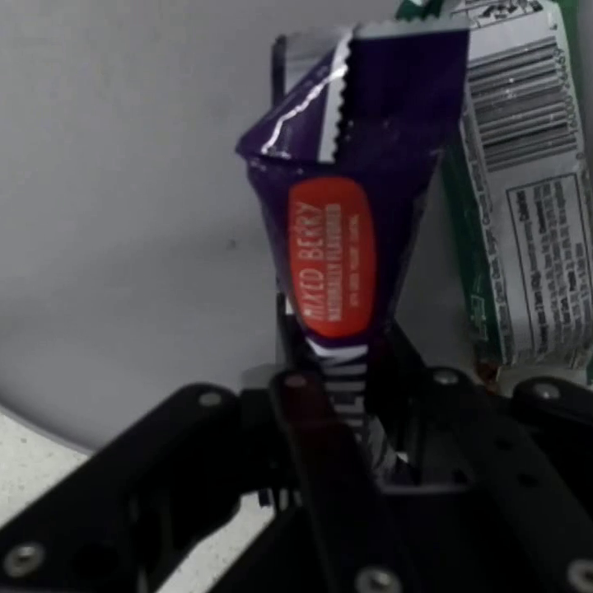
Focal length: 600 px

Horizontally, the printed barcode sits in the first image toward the right.
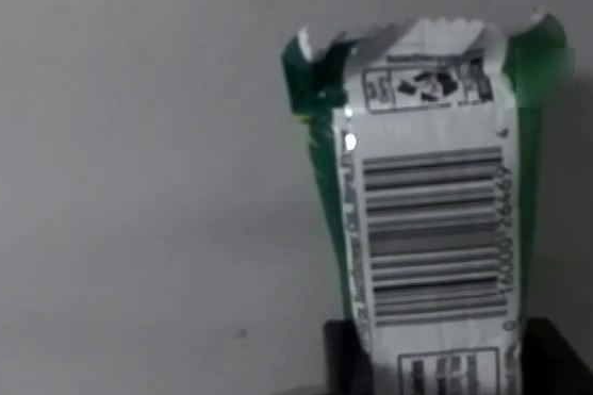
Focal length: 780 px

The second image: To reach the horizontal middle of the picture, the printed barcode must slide left.
